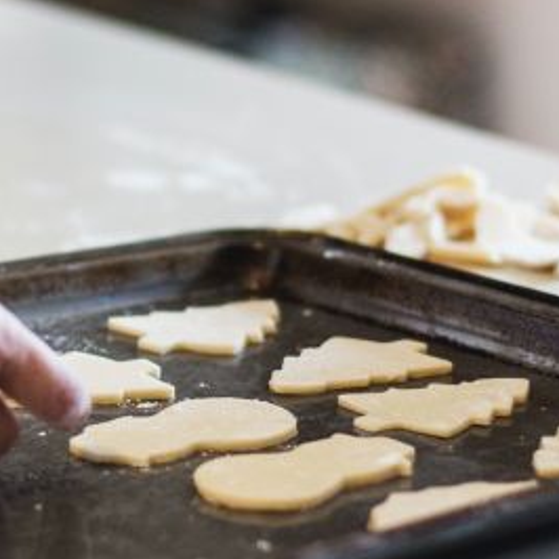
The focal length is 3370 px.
Q1. Along the viewing direction, how far away is the cut-out cookie seen at [185, 431]? Answer in a sentence.
A1. The photo places the cut-out cookie seen at [185, 431] at a depth of 1.19m.

Q2. How far off is the surface at [478, 219] from whoever took this picture? Answer in a sentence.
A2. The z-distance from the camera to the surface at [478, 219] is 1.48m.

Q3. Need depth of the surface at [47, 515] from the camera. Answer in a sentence.
A3. Relative to the camera, the surface at [47, 515] sits at a depth of 1.11m.

